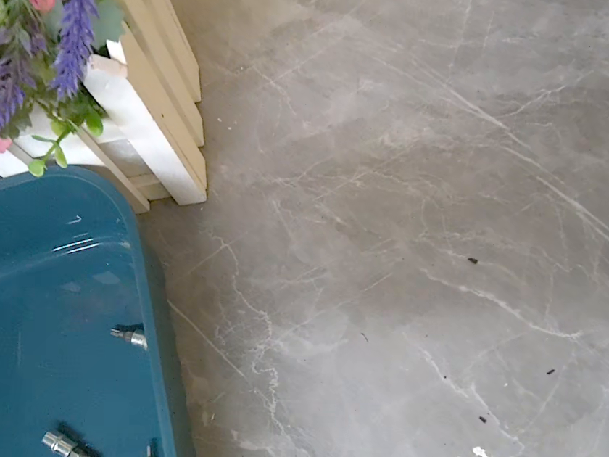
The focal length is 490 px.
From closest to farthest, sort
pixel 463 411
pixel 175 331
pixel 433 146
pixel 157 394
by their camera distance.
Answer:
pixel 157 394 < pixel 463 411 < pixel 175 331 < pixel 433 146

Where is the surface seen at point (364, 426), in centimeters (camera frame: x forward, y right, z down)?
(25.5, 3.2, 9.9)

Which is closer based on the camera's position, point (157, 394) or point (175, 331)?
point (157, 394)

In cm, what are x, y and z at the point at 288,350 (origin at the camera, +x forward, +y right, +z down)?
(27.2, -0.9, 6.5)

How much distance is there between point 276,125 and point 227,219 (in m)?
0.065

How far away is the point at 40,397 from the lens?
27.0 centimetres

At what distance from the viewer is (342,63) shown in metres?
0.330

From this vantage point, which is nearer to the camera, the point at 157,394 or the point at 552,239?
the point at 157,394

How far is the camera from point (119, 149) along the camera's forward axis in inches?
9.89

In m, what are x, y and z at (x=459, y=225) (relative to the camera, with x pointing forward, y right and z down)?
(0.288, 0.086, 0.001)

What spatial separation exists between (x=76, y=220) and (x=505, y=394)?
0.253m

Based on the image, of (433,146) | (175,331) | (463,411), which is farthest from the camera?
(433,146)

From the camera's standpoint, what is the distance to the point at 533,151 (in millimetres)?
299

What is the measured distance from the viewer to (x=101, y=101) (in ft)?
0.694

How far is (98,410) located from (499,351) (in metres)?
0.225

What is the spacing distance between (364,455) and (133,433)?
129 mm

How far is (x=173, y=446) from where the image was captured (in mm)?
196

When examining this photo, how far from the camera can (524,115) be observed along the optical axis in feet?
1.007

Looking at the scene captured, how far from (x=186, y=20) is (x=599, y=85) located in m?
0.259

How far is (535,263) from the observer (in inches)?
10.93

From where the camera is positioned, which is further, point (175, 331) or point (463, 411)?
point (175, 331)

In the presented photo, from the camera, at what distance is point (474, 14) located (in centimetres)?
33.2

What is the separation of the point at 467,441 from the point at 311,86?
0.216 metres
